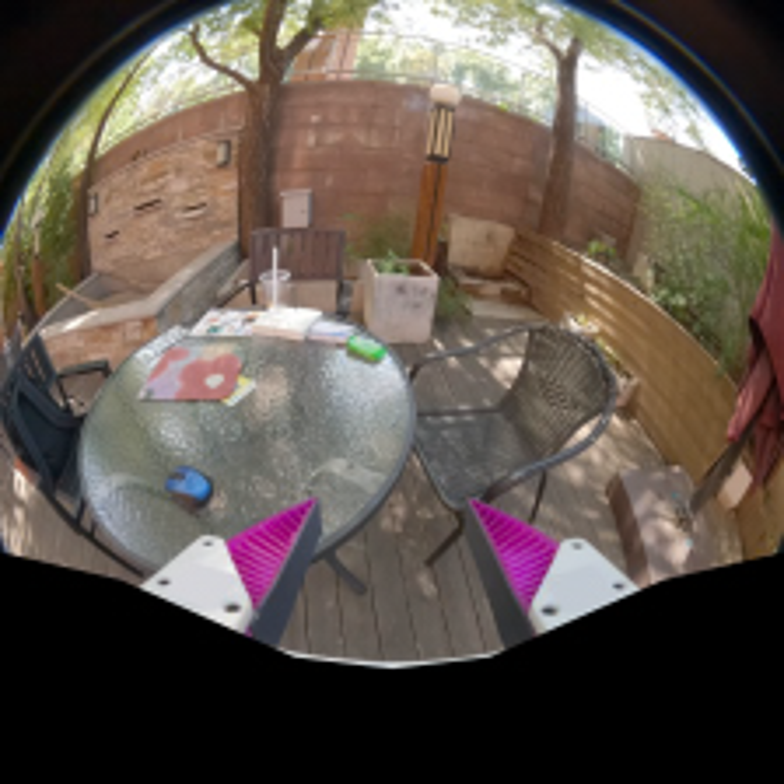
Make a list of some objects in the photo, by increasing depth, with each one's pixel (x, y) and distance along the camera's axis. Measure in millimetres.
- blue computer mouse: [183, 484], 355 mm
- red floral mouse pad: [187, 372], 587 mm
- green object: [365, 348], 703 mm
- open book: [292, 323], 739 mm
- black wicker chair: [554, 400], 925 mm
- black wicker chair: [306, 253], 1344 mm
- wooden lamp post: [435, 183], 1941 mm
- white square planter: [397, 309], 2017 mm
- stone block: [474, 246], 3362 mm

